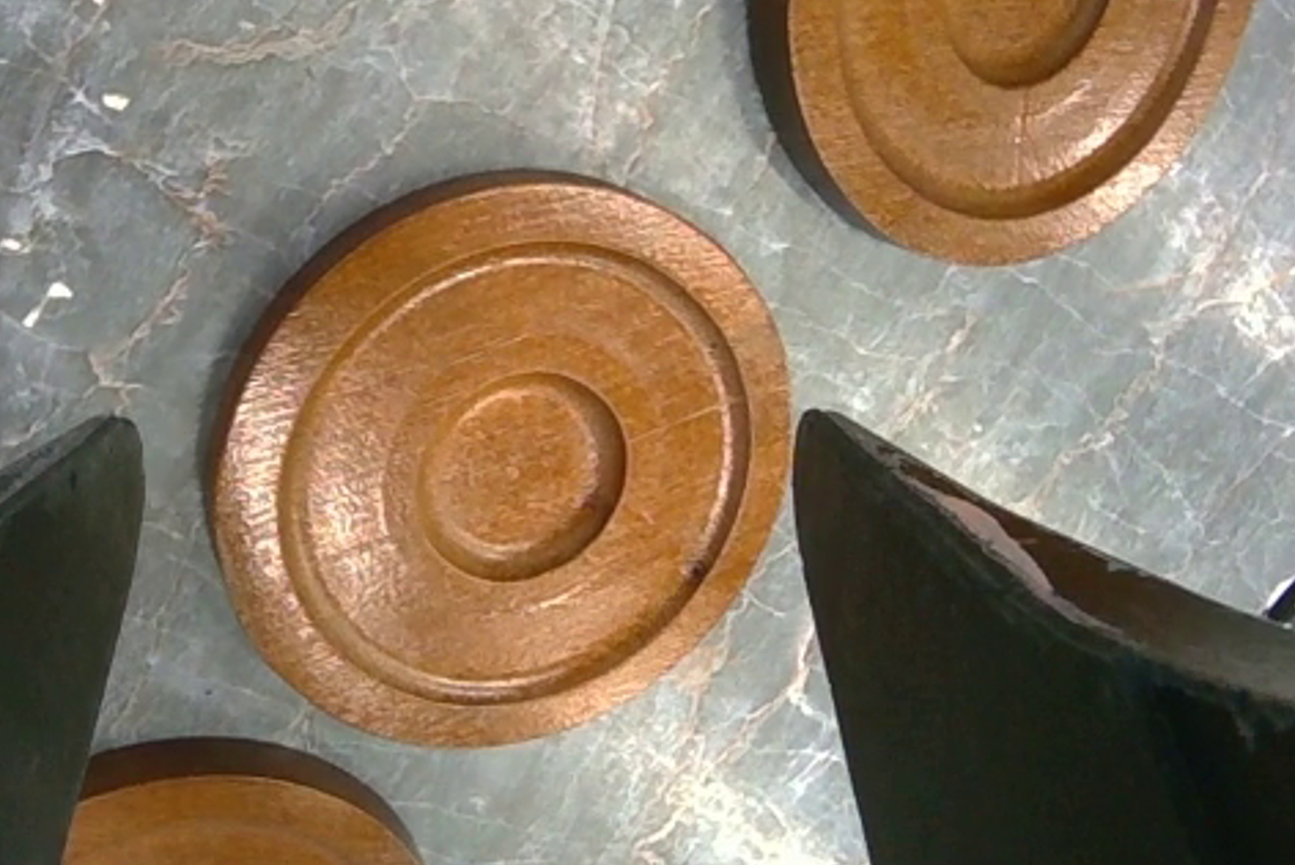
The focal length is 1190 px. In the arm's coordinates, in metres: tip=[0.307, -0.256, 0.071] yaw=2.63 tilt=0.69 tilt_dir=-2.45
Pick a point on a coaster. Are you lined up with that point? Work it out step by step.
Coaster: pixel (503, 454)
Going straight down, the gripper lands at: (374, 333)
Gap right in the picture: about 0.025 m
Gap up in the picture: about -0.026 m
Picture right, in the arm's axes = (cos(yaw), sin(yaw)) = (cos(2.63), sin(2.63)) = (-0.872, 0.490)
Picture up, in the arm's axes = (-sin(yaw), cos(yaw)) = (-0.490, -0.872)
Move = gap right * picture right + gap up * picture up = 0.025 * (-0.872, 0.490) + (-0.026) * (-0.490, -0.872) = (-0.009, 0.035) m
Target = tip + move = (0.307, -0.256) + (-0.009, 0.035) = (0.298, -0.221) m
Length of the move = sqrt((-0.009)^2 + 0.035^2) = 0.036 m
Lined up (within 0.02 m)? 0.036 >= 0.02, so no
